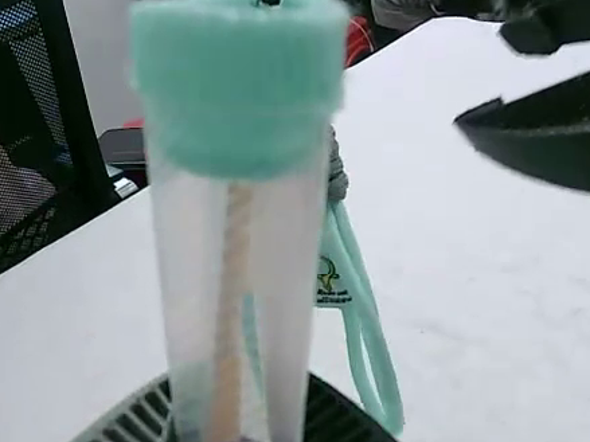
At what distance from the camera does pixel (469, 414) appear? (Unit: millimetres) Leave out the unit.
276
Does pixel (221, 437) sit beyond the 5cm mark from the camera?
Yes.
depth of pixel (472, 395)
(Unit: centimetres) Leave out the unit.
28.5
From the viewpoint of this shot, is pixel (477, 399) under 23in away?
Yes.
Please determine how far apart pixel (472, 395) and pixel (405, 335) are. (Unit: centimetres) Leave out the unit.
5.3
